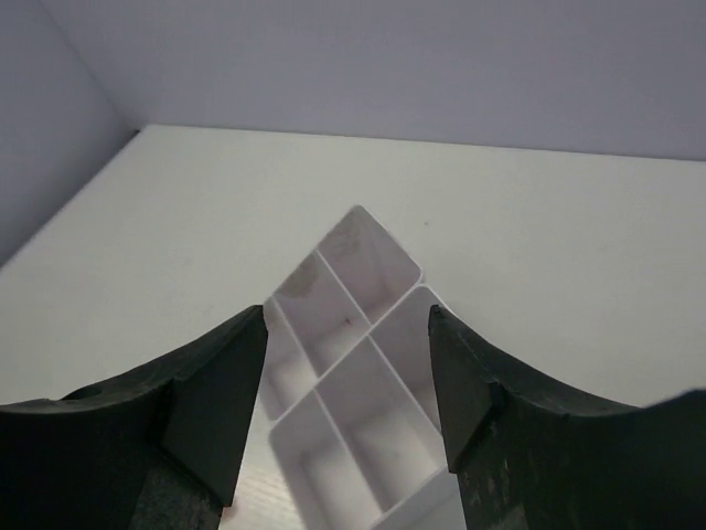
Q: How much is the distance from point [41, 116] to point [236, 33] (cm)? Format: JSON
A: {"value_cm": 36.9}
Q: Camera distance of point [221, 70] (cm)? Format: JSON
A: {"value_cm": 61.6}
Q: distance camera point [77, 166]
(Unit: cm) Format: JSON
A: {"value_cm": 74.0}
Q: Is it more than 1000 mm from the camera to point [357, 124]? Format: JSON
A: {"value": false}
